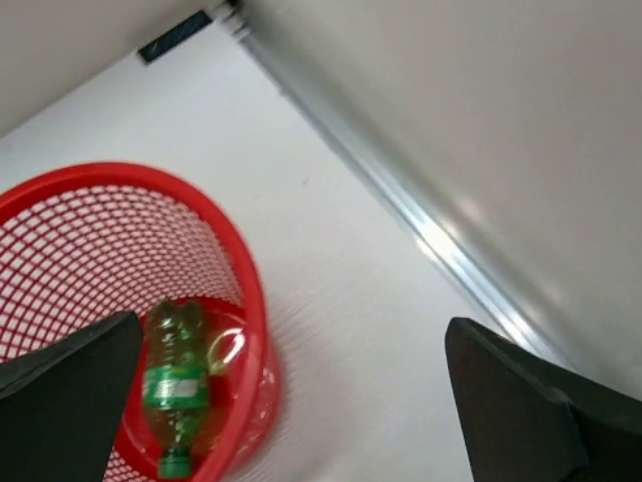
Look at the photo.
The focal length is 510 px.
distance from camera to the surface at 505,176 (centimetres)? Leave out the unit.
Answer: 41.4
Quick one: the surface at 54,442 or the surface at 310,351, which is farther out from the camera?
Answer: surface at 310,351
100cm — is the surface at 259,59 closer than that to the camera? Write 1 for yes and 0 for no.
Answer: 1
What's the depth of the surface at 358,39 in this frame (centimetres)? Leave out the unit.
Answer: 47.8
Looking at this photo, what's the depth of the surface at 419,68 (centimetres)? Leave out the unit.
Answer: 42.0
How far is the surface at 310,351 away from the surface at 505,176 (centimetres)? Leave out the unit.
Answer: 23.7
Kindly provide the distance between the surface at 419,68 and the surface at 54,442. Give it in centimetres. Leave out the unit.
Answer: 39.1
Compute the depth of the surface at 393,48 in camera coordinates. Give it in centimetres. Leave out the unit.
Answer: 43.4
